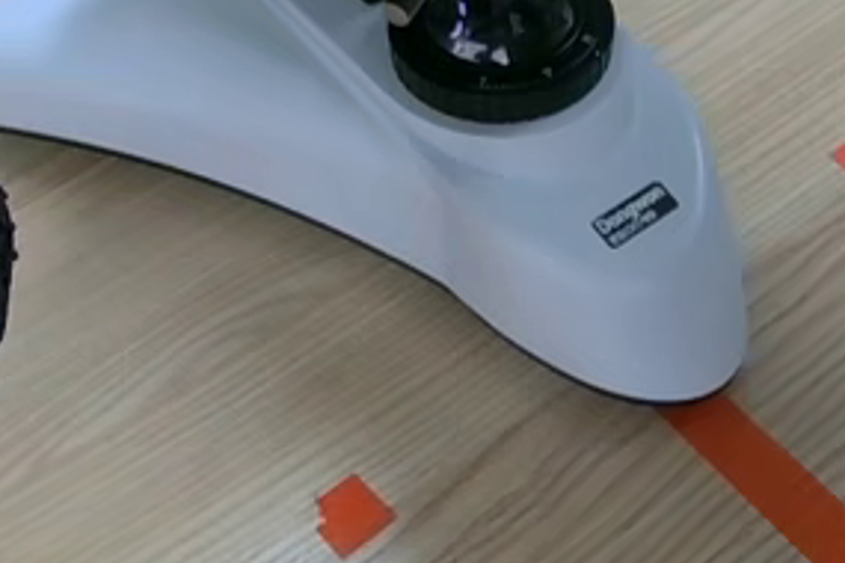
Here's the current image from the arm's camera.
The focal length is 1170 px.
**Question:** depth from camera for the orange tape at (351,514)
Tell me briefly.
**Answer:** Depth: 33.3 cm.

